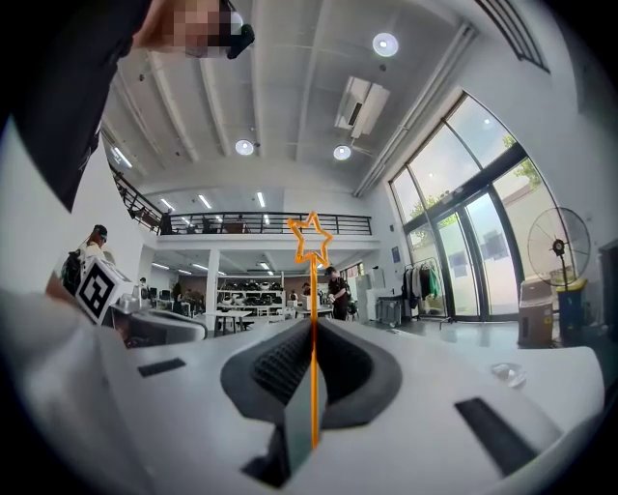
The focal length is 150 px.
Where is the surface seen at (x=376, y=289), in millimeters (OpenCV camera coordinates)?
(2104, 1485, 4568)

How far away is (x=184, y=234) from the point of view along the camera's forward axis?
3.983m

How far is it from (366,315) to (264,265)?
4.726 m

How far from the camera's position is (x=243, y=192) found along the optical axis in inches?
255.37

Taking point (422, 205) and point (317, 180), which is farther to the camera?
point (317, 180)

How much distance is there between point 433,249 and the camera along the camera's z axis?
10.255 feet

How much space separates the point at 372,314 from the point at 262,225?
4.760 m

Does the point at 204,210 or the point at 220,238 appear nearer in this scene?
the point at 220,238

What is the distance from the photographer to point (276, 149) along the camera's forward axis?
17.003 ft

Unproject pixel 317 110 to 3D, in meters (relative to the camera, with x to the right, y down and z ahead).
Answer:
(0.118, -4.306, 3.675)

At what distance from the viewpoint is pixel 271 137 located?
470.1 centimetres

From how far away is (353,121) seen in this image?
2.867 m

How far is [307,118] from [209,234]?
5002mm

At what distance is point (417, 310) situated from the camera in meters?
3.345

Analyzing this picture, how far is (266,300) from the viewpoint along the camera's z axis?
4.125 metres

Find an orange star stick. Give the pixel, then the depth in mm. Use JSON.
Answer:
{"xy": [312, 240], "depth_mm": 4563}

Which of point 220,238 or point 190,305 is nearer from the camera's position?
point 220,238

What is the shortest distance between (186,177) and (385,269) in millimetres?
8779
